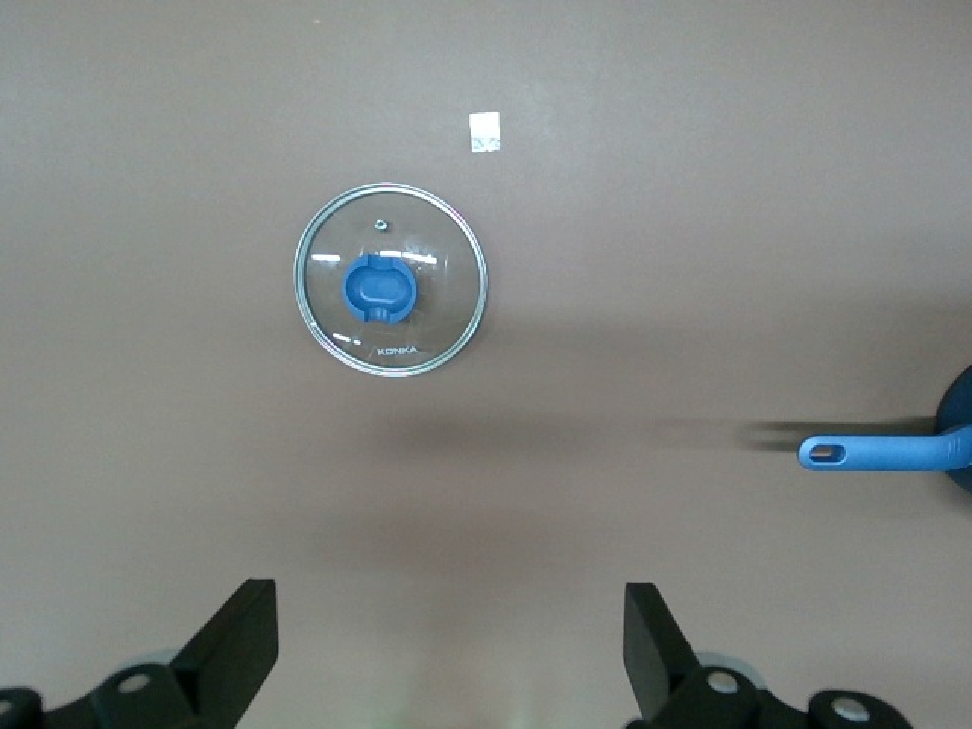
Prompt: Relative to the gripper's current aim, how far over and up or down is the small white tag in millimetres? No need to be exact.
Response: 4 millimetres right and 239 millimetres up

Prompt: What's the approach distance from the fingertips to the small white tag in millimetres? No need to be exact.
Response: roughly 353 millimetres

Prompt: how much up/down does the arm need to go, in the end effector's frame, to face the lid straight on
(in millimetres) No need to be exact.
Response: 121 millimetres up

Prompt: Side offset from my fingertips to the lid in millimetres? No need to be exact.
Response: 74 millimetres left

